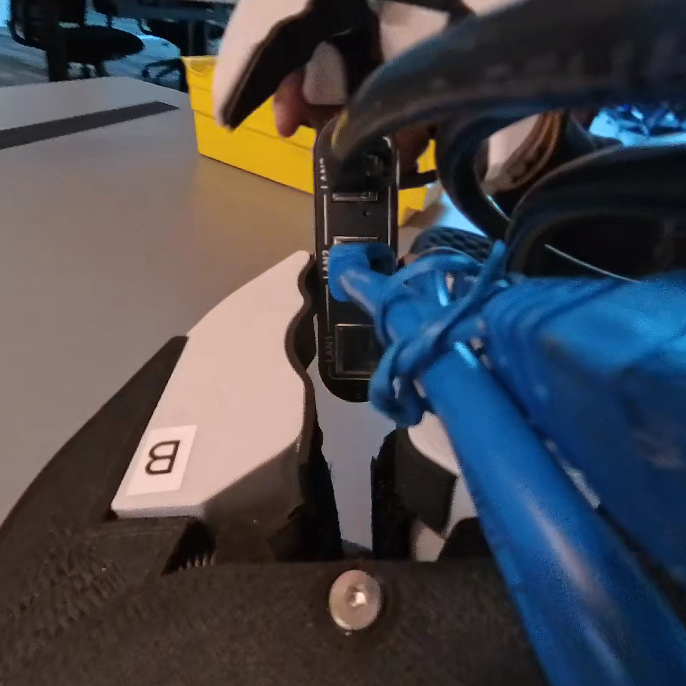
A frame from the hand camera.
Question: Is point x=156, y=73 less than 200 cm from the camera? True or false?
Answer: false

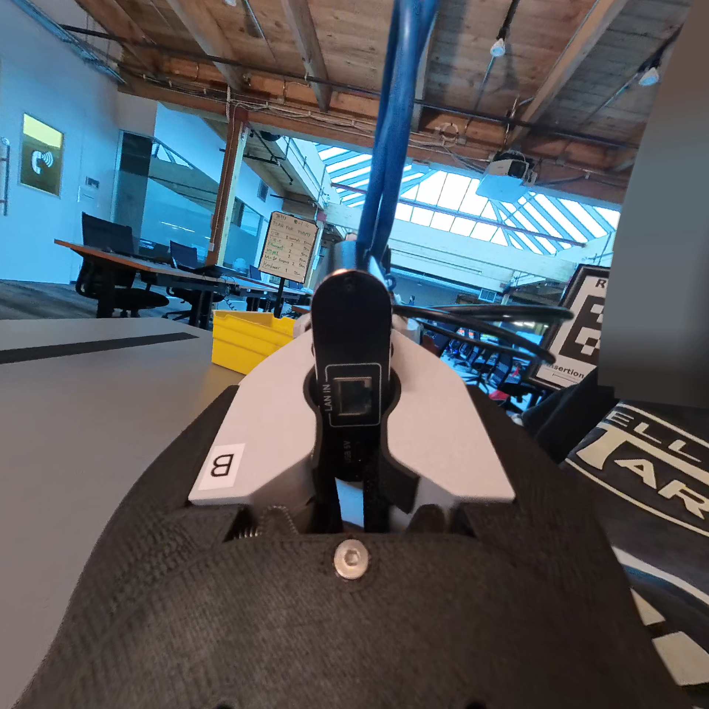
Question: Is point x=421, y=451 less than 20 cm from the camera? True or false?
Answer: true

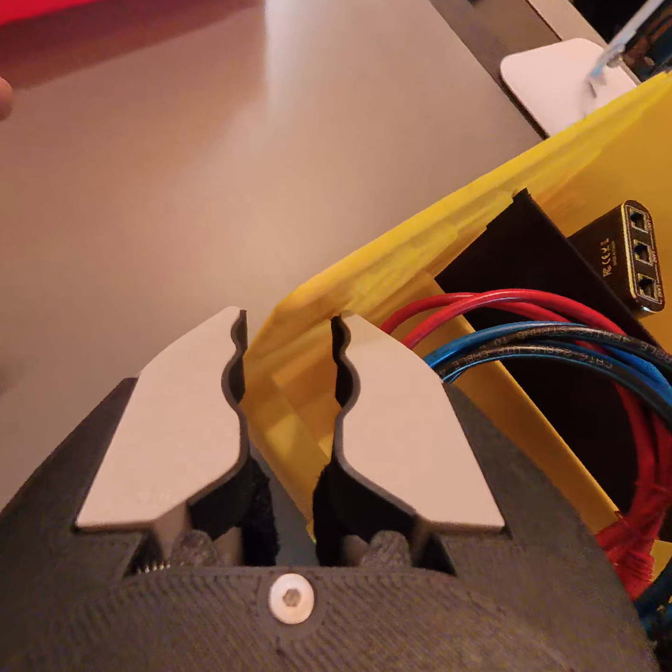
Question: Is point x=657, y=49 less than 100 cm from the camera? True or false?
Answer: false

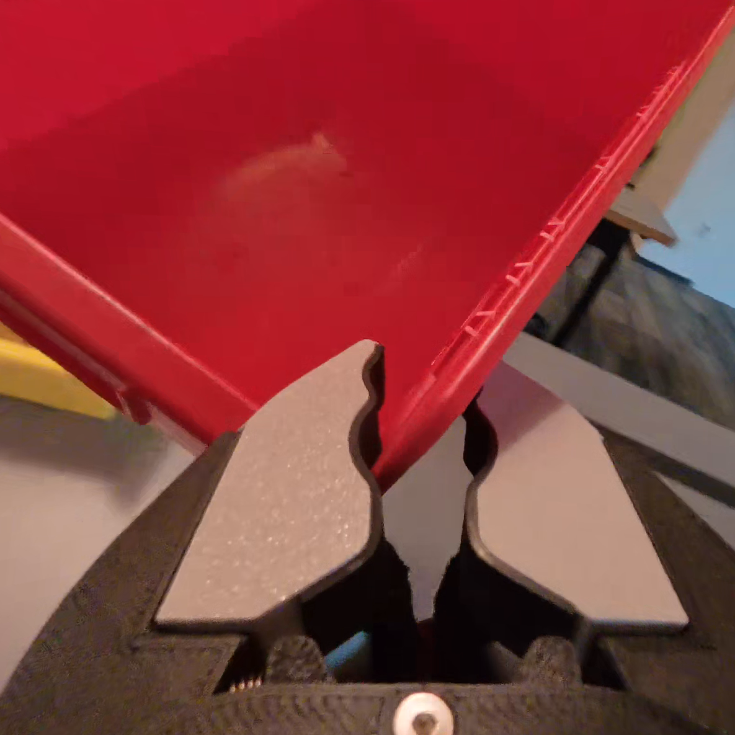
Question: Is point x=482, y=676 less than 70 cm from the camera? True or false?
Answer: true

